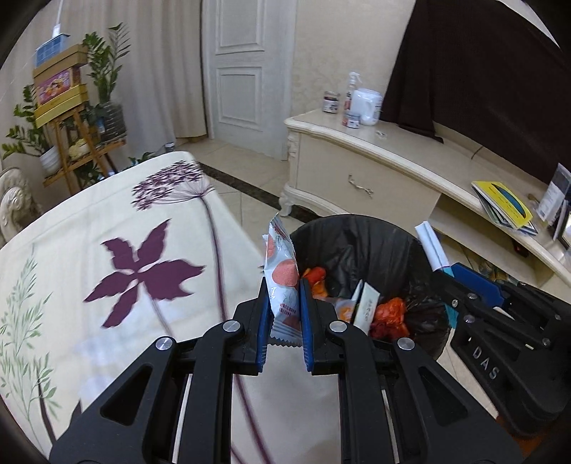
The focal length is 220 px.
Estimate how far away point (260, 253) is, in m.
0.20
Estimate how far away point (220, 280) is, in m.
0.17
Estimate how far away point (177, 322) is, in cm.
14.3
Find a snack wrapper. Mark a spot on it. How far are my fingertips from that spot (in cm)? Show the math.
Where the fingertips would meet: pixel (286, 287), depth: about 13.1 cm
Snack wrapper: pixel (280, 266), depth: about 10.9 cm
Forward = object depth - fingertip depth = 10.9 - 13.1 = -2.2 cm
Right of the fingertips: about -0.3 cm
Down from the fingertips: about -1.7 cm
Total distance = sqrt(forward^2 + right^2 + down^2) = sqrt((-2.2)^2 + (-0.3)^2 + (-1.7)^2) = 2.8 cm
